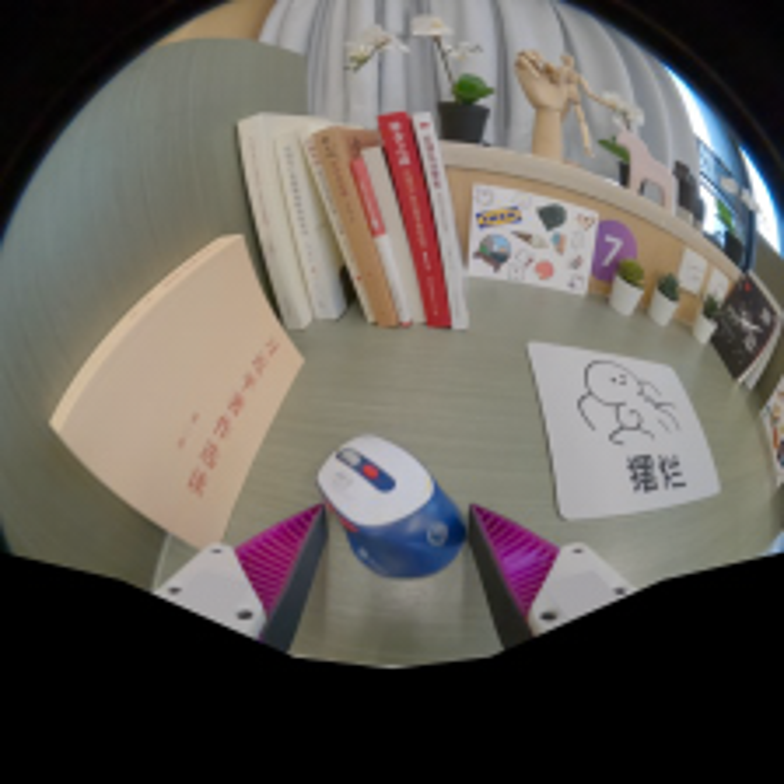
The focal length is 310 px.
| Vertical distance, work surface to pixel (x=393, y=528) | 3.7 cm |
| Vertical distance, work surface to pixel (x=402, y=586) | 0.0 cm |
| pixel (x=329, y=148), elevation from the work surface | 20.7 cm |
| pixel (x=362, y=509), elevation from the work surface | 3.8 cm |
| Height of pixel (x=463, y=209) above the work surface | 10.5 cm |
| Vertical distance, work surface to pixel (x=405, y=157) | 19.2 cm |
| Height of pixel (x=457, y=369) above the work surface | 0.0 cm |
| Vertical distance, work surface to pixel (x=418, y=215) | 13.2 cm |
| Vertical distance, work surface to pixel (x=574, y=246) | 7.8 cm |
